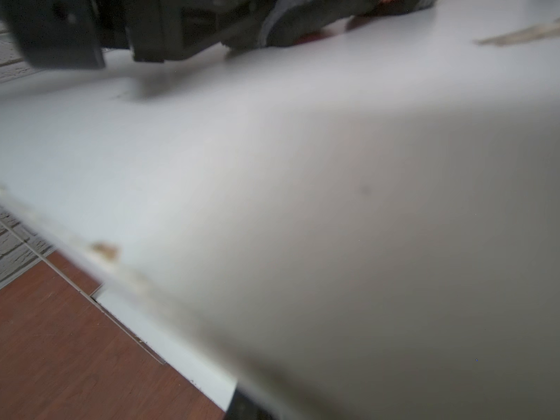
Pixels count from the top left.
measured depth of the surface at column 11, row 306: 47 cm
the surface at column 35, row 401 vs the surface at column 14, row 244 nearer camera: the surface at column 35, row 401
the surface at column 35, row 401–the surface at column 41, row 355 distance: 7 cm
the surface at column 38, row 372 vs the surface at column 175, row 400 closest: the surface at column 175, row 400
